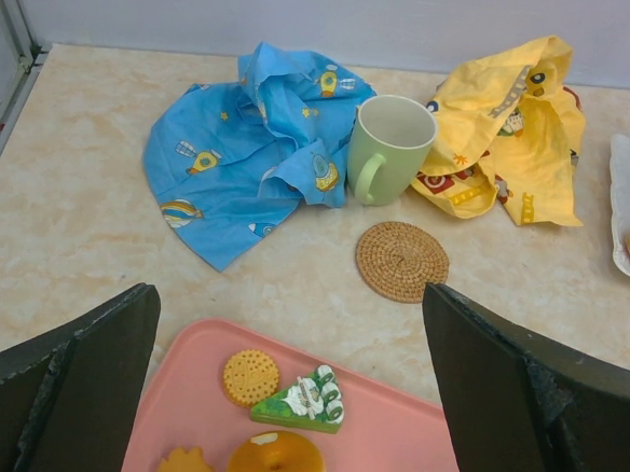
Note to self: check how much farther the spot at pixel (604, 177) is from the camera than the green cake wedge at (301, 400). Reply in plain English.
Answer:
That's about 27.0cm.
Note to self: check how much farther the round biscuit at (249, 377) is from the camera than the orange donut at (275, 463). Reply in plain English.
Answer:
That's about 5.9cm.
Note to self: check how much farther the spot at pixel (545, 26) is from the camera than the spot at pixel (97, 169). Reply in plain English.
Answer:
That's about 18.5cm.
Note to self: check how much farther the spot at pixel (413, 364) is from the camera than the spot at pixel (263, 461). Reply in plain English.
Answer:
That's about 10.6cm.
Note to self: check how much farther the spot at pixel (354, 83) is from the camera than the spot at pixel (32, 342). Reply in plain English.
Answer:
That's about 53.3cm.
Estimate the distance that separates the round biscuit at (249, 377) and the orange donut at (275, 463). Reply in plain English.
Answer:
That's roughly 7.7cm.
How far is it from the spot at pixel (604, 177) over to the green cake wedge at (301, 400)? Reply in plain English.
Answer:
approx 51.5cm
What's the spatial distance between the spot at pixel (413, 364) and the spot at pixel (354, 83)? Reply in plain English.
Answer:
approx 37.9cm
